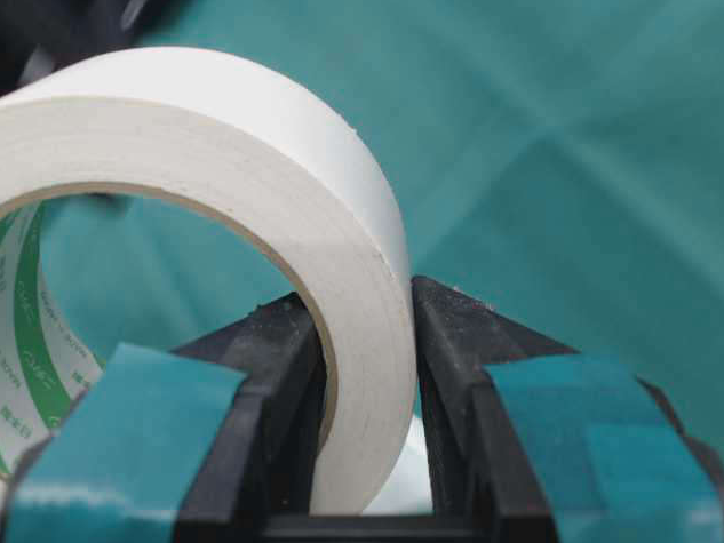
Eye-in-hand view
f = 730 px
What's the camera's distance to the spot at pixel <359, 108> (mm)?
That's 434 mm.
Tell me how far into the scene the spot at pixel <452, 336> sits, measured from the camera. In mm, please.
Depth: 111 mm.
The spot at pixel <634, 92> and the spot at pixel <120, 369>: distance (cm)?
About 29.9 cm apart.
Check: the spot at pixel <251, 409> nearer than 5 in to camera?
yes
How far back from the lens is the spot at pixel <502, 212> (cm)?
36.3 cm or so.
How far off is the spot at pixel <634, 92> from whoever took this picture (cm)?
The depth is 32.7 cm.
